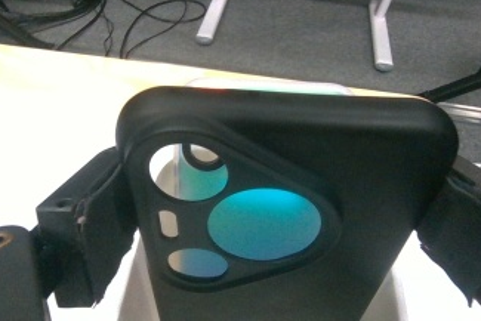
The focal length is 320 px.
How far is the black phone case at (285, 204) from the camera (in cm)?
7.9
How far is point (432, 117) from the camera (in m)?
0.07
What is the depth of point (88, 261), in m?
0.07
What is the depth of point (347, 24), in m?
1.51
